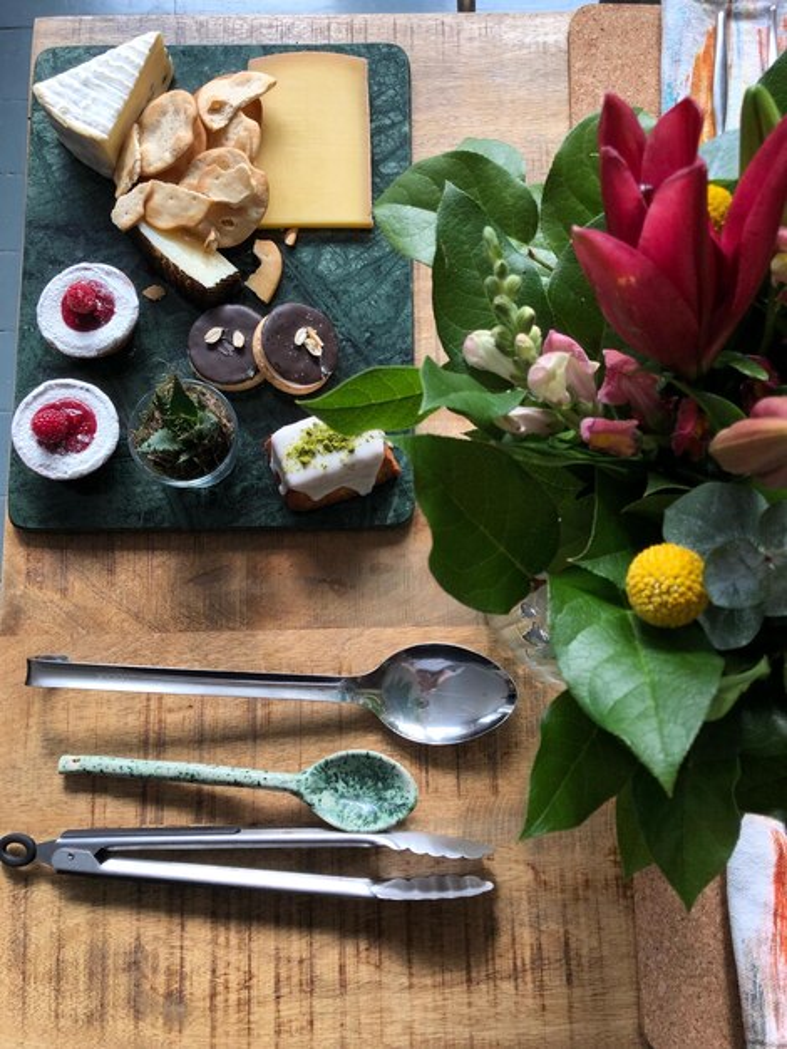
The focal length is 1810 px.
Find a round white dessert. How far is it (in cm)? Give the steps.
Pixel: (66, 459)
Opposite edges: (14, 446), (116, 414)
Span in the image = √((116 - 14)² + (446 - 414)²) = 107 px
Physical span ≈ 6.7 cm
Distance from the camera = focal length · physical span / span in the image = 1810 · 6.7 / 107 = 113.3 cm
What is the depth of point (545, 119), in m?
1.187
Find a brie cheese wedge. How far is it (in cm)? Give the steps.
Pixel: (106, 98)
Opposite edges: (62, 143), (163, 37)
Span in the image = √((163 - 62)² + (143 - 37)²) = 146 px
Physical span ≈ 9.3 cm
Distance from the camera = focal length · physical span / span in the image = 1810 · 9.3 / 146 = 115.3 cm
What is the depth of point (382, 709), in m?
1.095
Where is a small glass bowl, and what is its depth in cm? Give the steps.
Pixel: (218, 468)
Opposite edges: (129, 446), (238, 431)
Span in the image = √((238 - 129)² + (446 - 431)²) = 110 px
Physical span ≈ 6.9 cm
Distance from the camera = focal length · physical span / span in the image = 1810 · 6.9 / 110 = 113.5 cm
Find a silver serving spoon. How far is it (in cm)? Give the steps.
Pixel: (385, 691)
Opposite edges: (27, 671), (513, 697)
Span in the image = √((513 - 27)² + (697 - 671)²) = 487 px
Physical span ≈ 29.4 cm
Distance from the camera = focal length · physical span / span in the image = 1810 · 29.4 / 487 = 109.3 cm
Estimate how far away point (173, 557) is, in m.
1.139
